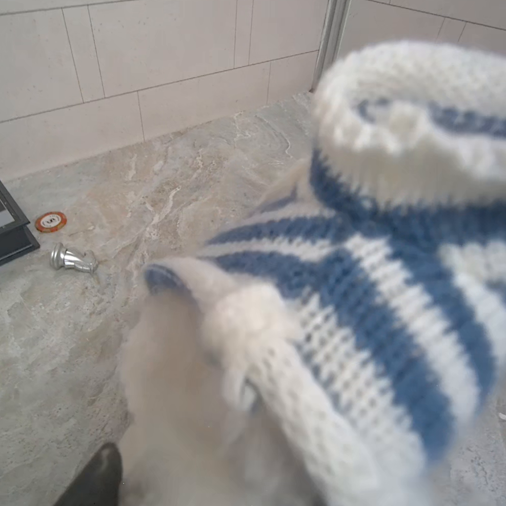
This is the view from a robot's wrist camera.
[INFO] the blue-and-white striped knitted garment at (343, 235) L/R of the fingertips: Right
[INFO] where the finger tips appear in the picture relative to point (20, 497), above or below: Above
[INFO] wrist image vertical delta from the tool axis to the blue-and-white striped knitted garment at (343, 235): 6.3 centimeters up
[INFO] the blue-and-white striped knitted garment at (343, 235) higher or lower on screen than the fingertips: Higher
